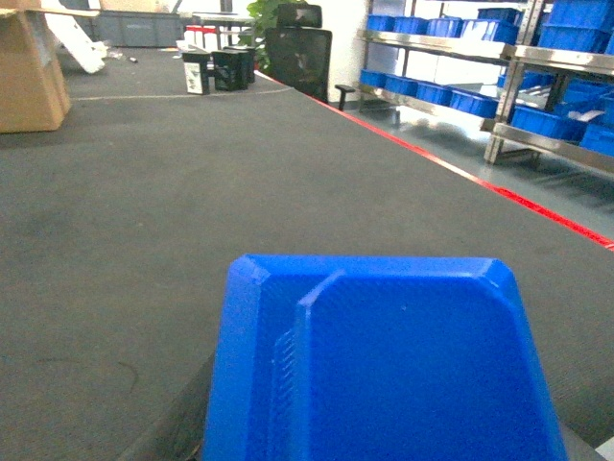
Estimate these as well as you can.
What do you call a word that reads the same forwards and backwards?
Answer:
A palindrome
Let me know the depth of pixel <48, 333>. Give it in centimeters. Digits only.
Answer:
37.1
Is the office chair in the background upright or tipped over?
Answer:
Upright
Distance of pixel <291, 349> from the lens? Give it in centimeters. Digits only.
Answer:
6.3
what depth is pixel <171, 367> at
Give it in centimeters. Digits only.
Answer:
34.5
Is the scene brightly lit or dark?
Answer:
Brightly lit
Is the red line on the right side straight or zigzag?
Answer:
Straight
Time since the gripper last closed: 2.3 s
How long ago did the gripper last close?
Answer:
2.3 s
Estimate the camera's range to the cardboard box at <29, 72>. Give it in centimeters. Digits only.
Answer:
84.6
